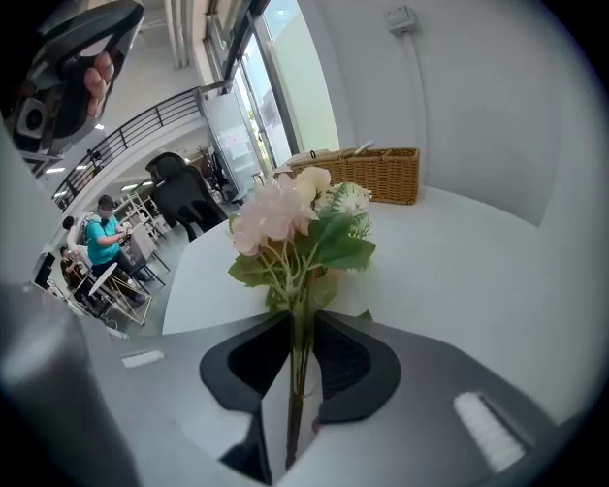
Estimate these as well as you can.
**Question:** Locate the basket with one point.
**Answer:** (x=369, y=172)

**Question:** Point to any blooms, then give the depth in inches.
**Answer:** (x=291, y=213), 4.0in

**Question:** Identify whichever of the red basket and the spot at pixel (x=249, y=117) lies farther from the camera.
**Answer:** This photo doesn't show any red basket.

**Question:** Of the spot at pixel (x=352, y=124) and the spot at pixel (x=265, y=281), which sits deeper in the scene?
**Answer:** The spot at pixel (x=352, y=124).

